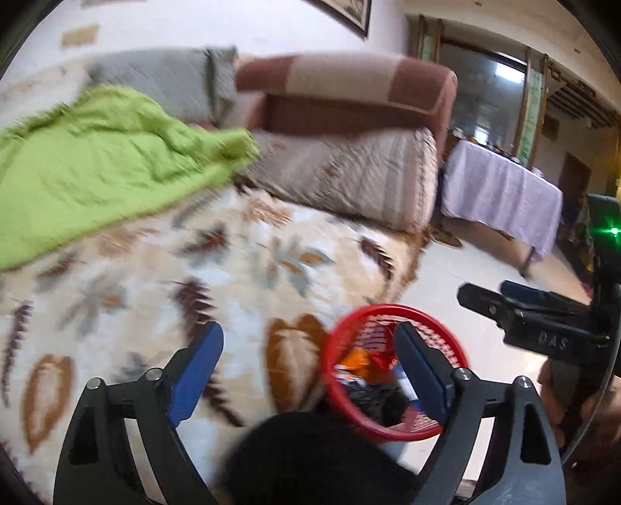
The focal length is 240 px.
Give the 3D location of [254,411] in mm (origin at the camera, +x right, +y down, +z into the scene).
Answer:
(-60, 165, 215)

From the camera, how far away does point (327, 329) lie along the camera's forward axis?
1.057 ft

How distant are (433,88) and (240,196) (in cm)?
66.7

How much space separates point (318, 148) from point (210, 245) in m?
0.50

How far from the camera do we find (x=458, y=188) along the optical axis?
1.51 metres

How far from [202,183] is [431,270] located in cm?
125.2

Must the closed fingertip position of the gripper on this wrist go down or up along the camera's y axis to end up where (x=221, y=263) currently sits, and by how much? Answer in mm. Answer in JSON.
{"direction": "up", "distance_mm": 26}

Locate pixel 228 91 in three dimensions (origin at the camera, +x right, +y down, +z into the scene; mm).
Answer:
(-342, -710, 792)

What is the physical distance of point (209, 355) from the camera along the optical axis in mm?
96

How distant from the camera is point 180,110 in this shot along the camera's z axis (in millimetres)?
717

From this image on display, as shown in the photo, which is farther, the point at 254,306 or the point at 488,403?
the point at 254,306

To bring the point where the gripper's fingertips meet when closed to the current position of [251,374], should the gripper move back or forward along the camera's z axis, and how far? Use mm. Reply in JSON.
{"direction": "forward", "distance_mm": 114}

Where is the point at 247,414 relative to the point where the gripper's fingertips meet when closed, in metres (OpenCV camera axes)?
(-0.066, 0.131, 0.079)

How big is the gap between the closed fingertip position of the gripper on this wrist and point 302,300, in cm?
22.3

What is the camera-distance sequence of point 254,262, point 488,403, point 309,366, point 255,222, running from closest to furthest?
point 488,403 < point 309,366 < point 254,262 < point 255,222

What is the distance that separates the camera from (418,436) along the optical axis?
17.9 cm

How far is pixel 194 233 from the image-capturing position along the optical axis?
1.559ft

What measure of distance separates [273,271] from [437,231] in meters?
1.68

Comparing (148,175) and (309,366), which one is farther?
(148,175)

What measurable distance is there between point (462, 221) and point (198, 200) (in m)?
2.31

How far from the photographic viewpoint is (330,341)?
28.4 cm

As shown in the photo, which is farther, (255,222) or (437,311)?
(437,311)

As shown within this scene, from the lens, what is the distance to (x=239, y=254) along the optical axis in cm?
42.8

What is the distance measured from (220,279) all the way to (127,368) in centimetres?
20.2

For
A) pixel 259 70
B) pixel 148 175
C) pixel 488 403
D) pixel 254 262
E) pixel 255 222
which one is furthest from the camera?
pixel 259 70

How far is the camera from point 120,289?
0.30 meters

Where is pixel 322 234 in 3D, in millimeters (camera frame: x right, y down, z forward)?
(29, -52, 517)
